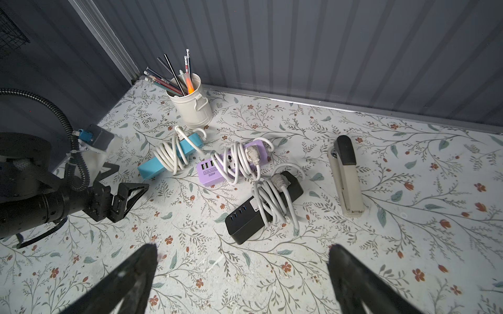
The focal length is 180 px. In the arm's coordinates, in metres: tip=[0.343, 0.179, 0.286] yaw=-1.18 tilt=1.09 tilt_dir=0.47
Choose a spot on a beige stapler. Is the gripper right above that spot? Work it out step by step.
Beige stapler: at (346, 177)
Where the gripper would land: (266, 279)
Offset right in the image ≈ 0.165 m
Offset up in the image ≈ 0.152 m
Image right, in the arm's axes = (cos(yaw), sin(yaw)) = (cos(-1.18), sin(-1.18)) = (0.381, -0.925)
Image up, in the arm's axes = (-sin(yaw), cos(yaw)) = (0.925, 0.381)
Move = offset right × image right + offset up × image up = 0.165 × (0.381, -0.925) + 0.152 × (0.925, 0.381) = (0.203, -0.095) m
Target = tip + move = (0.343, 0.179) + (0.203, -0.095) = (0.546, 0.084) m
Distance to move = √(0.203² + (-0.095)²) = 0.224 m
Lined up (within 0.02 m)? 0.224 ≥ 0.02, so no
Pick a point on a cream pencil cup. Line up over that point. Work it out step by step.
Cream pencil cup: at (190, 106)
Where the gripper would land: (266, 279)
Offset right in the image ≈ -0.167 m
Offset up in the image ≈ 0.342 m
Image right, in the arm's axes = (cos(yaw), sin(yaw)) = (cos(-1.18), sin(-1.18)) = (0.381, -0.925)
Image up, in the arm's axes = (-sin(yaw), cos(yaw)) = (0.925, 0.381)
Move = offset right × image right + offset up × image up = -0.167 × (0.381, -0.925) + 0.342 × (0.925, 0.381) = (0.253, 0.285) m
Target = tip + move = (0.343, 0.179) + (0.253, 0.285) = (0.596, 0.464) m
Distance to move = √(0.253² + 0.285²) = 0.381 m
Lined up before the move (within 0.02 m)? 0.381 ≥ 0.02, so no
